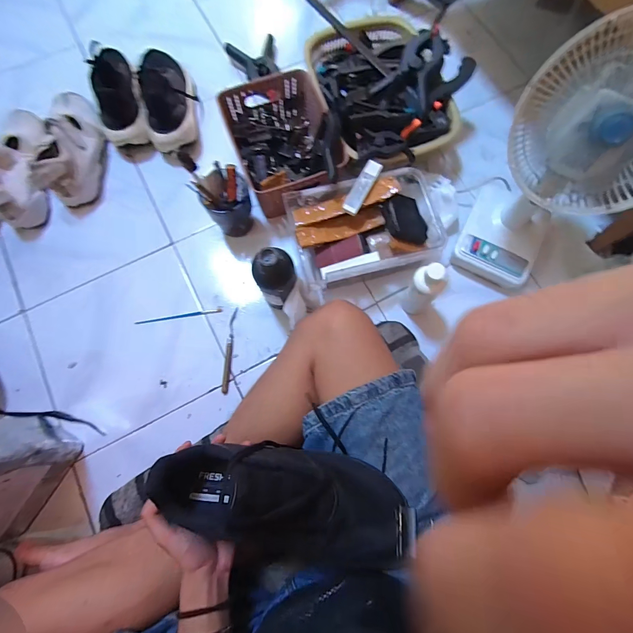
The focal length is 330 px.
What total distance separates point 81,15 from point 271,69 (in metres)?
0.549

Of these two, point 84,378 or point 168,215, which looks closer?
point 84,378

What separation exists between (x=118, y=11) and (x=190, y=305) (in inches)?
33.10

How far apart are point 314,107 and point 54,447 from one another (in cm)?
76.7

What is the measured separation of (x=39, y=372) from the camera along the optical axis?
587 mm

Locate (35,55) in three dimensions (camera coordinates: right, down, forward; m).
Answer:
(-0.660, -0.613, 0.767)

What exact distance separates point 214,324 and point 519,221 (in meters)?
0.595

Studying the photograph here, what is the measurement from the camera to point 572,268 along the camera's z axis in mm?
616

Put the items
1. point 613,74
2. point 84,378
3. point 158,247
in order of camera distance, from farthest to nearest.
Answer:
point 158,247 > point 84,378 > point 613,74

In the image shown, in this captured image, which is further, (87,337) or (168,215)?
(168,215)

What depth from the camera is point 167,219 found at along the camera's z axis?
669 mm

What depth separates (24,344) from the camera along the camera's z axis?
1.943 ft

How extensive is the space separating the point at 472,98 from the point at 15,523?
1138mm

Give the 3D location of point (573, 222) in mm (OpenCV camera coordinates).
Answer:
(524, -192, 665)

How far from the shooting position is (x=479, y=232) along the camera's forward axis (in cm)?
60.2

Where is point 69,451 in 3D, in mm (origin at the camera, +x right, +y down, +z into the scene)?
(-390, 214, 514)

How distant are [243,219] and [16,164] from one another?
0.499m

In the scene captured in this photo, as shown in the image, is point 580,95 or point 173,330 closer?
point 580,95

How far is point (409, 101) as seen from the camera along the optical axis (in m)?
0.615

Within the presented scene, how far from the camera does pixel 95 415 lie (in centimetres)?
56.8

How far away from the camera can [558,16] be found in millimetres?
801

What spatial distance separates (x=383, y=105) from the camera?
60.7 cm

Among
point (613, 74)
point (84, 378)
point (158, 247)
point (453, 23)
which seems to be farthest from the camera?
point (453, 23)
